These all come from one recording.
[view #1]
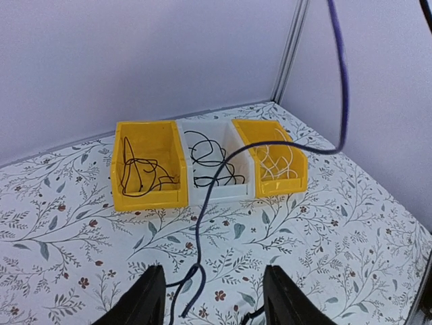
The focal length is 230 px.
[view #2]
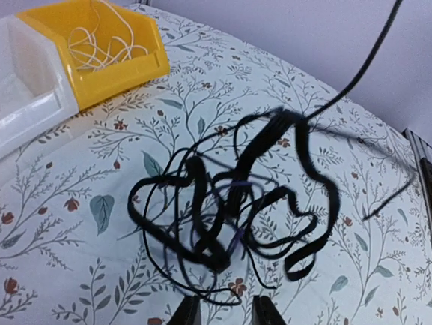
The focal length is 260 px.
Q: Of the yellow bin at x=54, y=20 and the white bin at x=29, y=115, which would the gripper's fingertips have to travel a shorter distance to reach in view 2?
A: white bin
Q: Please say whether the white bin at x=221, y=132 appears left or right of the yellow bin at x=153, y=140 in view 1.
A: right
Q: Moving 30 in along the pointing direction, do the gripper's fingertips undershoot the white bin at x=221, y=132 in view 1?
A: no
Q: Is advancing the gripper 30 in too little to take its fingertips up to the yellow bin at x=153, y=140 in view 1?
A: no
